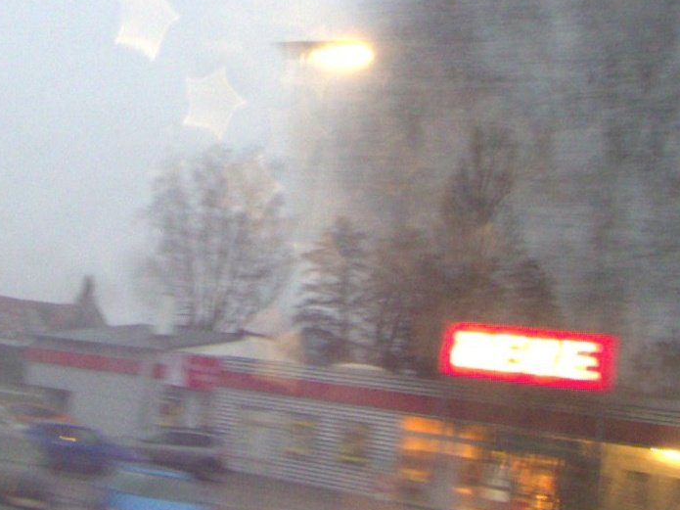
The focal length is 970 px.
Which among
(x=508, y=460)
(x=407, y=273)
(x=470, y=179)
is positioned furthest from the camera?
(x=407, y=273)

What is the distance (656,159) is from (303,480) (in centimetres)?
3533

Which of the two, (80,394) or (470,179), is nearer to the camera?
(470,179)

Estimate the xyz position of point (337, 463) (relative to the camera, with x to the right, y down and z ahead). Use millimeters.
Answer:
(-118, 7952, 38312)

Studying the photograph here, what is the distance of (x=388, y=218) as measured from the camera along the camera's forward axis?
5.59m

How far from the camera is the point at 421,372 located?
5483mm

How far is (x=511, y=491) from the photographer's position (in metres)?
5.80

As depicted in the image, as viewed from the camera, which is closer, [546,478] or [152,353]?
[546,478]

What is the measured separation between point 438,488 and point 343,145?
78.1 inches

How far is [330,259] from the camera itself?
19.4 ft

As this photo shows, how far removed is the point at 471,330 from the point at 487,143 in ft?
3.34

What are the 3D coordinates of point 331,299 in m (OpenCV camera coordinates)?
(-0.06, 0.26, 5.93)

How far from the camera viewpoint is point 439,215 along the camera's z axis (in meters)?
4.84

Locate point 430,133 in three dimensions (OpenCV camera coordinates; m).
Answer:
(0.39, -0.52, 4.63)

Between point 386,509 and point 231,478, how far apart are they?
23.8 meters

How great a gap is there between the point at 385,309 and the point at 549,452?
1.14m

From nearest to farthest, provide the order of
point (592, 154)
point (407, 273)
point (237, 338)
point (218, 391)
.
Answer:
point (592, 154) < point (407, 273) < point (218, 391) < point (237, 338)

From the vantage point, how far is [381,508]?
3709 cm

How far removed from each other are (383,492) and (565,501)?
32667 mm

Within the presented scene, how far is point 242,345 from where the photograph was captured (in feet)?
172

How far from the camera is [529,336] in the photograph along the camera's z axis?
15.8 ft

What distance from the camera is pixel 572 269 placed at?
547cm
